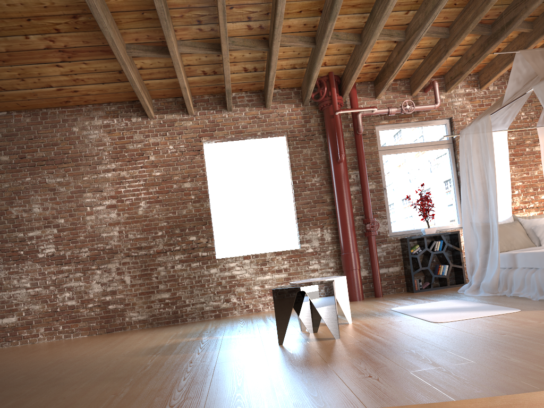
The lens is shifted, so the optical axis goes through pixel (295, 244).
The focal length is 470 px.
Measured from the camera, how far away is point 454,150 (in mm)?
7619

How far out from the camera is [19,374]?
13.8ft

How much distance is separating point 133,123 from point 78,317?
9.70 ft

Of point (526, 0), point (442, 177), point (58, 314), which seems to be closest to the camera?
point (526, 0)

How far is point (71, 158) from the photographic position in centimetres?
686

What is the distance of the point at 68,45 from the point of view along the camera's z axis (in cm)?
533

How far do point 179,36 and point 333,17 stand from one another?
182 cm

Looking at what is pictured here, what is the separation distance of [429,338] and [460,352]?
0.58 m

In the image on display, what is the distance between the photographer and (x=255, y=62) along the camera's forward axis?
6.30 metres

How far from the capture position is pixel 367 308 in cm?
583

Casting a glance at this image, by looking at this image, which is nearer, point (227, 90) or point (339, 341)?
point (339, 341)

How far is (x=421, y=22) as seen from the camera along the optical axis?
18.0 feet

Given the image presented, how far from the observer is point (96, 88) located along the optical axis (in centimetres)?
644

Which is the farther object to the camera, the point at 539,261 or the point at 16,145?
the point at 16,145

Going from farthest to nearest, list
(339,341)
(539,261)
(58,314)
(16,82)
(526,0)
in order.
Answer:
(58,314)
(16,82)
(526,0)
(539,261)
(339,341)

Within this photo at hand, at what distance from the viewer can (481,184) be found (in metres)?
5.76

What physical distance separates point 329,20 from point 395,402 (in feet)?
14.0

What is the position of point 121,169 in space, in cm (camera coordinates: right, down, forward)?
(-258, -111, 693)

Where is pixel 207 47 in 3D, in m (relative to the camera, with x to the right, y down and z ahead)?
(-1.06, -2.37, 5.65)

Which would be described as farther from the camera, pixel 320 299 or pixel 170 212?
pixel 170 212

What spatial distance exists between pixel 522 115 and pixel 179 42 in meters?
5.56

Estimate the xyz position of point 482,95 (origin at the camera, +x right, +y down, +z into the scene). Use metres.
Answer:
(3.04, -2.43, 7.64)

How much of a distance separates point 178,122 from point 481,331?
537cm
